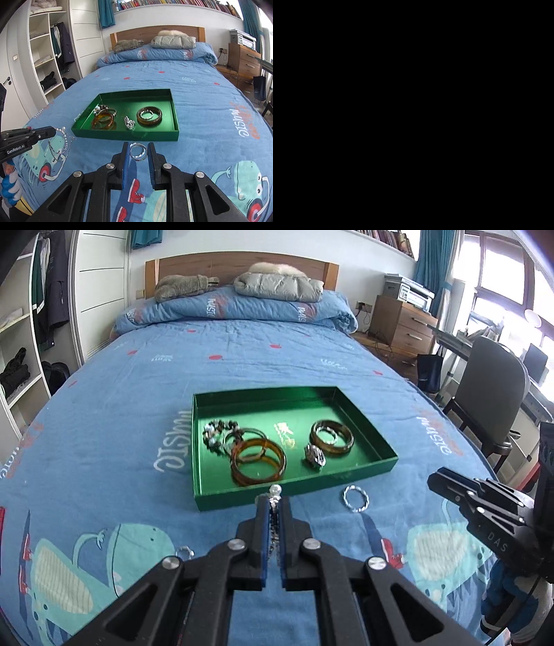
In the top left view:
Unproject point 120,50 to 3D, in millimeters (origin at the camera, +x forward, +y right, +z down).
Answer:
(1253, -207, -799)

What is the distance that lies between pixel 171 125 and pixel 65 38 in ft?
5.51

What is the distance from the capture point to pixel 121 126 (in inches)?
12.04

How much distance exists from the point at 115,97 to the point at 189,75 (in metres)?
0.52

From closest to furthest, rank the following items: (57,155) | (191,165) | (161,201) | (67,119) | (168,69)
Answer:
(161,201) < (191,165) < (57,155) < (67,119) < (168,69)

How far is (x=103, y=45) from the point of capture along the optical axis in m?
1.75

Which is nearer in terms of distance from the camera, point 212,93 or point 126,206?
point 126,206

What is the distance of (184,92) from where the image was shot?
43.5cm

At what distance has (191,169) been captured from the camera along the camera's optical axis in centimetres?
17.1

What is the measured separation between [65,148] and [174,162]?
0.31 m

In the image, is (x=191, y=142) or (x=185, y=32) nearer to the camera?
(x=191, y=142)

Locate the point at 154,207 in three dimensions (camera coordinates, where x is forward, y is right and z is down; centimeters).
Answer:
(12.9, 2.9, 16.4)

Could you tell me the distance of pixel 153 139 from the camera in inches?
9.59

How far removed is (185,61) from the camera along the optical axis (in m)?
1.02

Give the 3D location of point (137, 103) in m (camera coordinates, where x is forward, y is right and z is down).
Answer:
(0.391, 0.003, -0.025)

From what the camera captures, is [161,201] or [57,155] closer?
[161,201]

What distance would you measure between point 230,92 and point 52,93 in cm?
208.3

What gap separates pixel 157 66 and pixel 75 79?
1314mm

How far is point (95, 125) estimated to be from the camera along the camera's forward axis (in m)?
0.32

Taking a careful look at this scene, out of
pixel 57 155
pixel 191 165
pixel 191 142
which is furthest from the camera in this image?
pixel 57 155

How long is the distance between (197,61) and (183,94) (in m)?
0.94

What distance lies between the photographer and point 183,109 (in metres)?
0.33

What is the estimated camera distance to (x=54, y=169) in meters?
0.21
